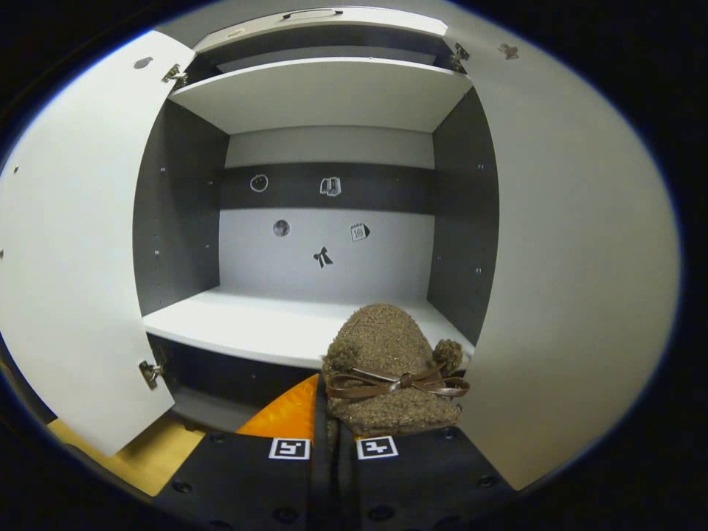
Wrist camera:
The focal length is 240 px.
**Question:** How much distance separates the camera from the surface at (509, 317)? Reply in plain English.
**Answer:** That's 185 mm.

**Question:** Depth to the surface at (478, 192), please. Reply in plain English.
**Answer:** Roughly 290 mm from the viewpoint.

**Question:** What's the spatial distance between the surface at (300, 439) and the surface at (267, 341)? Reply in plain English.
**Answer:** Around 229 mm.

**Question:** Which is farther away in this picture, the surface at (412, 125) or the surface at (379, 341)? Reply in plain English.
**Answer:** The surface at (412, 125), it's more distant.

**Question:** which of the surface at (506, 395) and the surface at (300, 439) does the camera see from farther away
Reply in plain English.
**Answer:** The surface at (506, 395), I'd say.

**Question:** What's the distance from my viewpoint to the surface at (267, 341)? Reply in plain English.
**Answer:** 267 mm or so.

